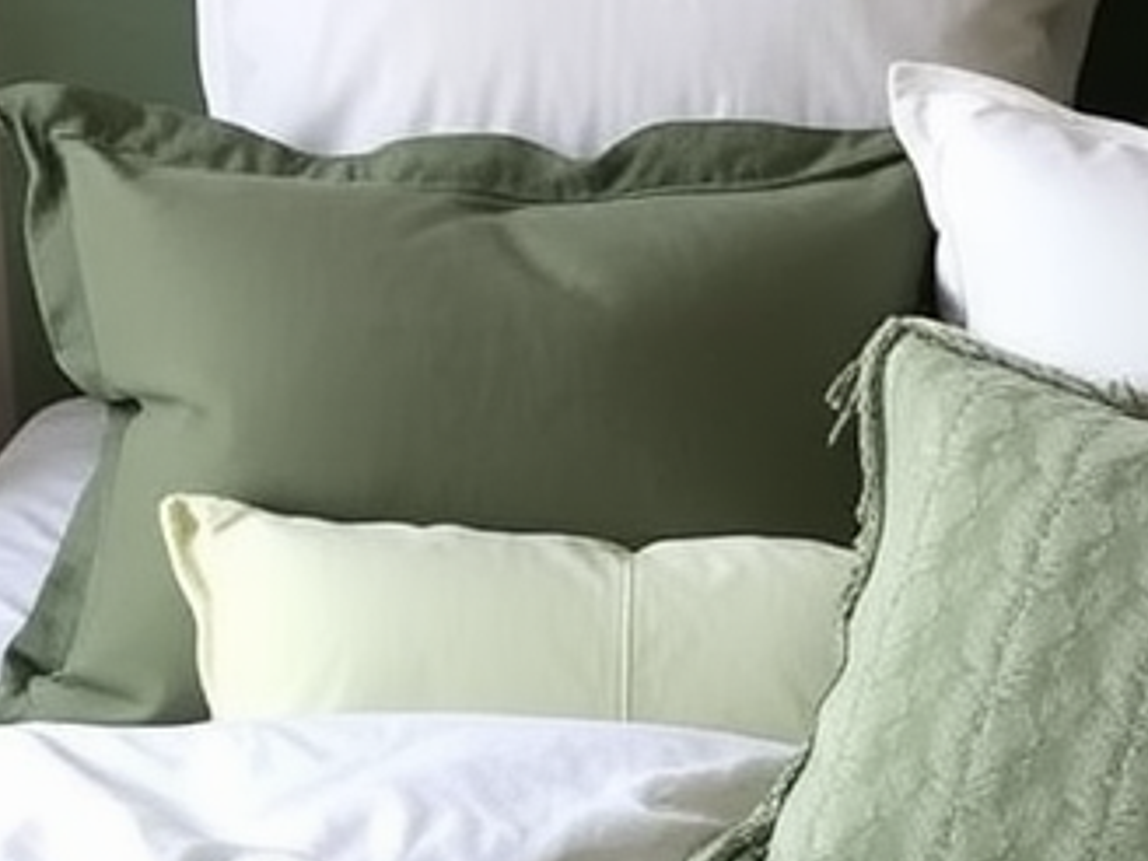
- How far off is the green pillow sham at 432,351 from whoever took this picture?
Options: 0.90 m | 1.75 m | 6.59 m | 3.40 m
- 3.40 m
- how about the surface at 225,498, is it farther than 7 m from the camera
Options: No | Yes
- No
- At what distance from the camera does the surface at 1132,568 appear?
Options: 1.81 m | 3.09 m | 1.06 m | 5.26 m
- 3.09 m
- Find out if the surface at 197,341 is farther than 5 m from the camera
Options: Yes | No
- No
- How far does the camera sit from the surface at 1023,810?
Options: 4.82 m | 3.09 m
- 3.09 m
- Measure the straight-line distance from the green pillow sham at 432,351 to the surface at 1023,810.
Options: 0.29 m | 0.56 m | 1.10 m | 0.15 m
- 0.56 m
